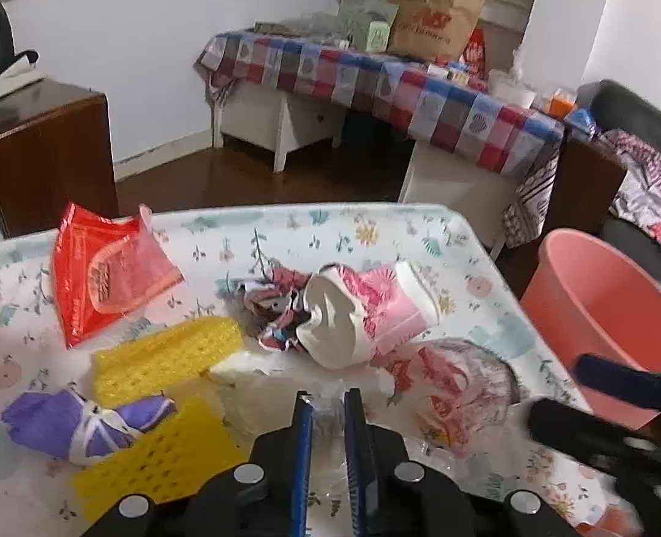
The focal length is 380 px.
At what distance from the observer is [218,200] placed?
1.236 m

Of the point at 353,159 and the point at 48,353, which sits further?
the point at 353,159

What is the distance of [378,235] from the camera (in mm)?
317

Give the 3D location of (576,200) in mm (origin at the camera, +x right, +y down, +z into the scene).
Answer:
(641, -195, 824)

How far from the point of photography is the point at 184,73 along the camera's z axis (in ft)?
4.103

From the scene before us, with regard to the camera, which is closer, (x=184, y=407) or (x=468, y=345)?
(x=184, y=407)

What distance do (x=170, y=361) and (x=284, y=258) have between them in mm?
132

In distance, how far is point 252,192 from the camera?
131.0 centimetres

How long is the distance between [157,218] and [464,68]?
1.285 metres

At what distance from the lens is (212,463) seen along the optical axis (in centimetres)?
13.7

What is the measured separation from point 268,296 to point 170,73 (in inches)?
53.84

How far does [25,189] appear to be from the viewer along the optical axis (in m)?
0.349

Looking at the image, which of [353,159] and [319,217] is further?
[353,159]

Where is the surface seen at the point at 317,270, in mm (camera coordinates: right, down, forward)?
(-10, 1, 282)

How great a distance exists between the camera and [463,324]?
26.5 centimetres

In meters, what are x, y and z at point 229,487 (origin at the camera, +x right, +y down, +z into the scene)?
(-0.021, 0.045, 0.066)

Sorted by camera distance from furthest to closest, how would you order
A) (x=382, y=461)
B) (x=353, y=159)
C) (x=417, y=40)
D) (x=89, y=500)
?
(x=353, y=159) > (x=417, y=40) > (x=89, y=500) > (x=382, y=461)

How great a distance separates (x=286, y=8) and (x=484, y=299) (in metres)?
1.738

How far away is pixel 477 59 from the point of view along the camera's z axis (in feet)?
4.522

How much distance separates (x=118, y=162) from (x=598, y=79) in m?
1.931

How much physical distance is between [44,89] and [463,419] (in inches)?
28.19

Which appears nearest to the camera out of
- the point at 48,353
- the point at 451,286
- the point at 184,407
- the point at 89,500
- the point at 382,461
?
the point at 382,461

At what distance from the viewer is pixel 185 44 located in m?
1.166
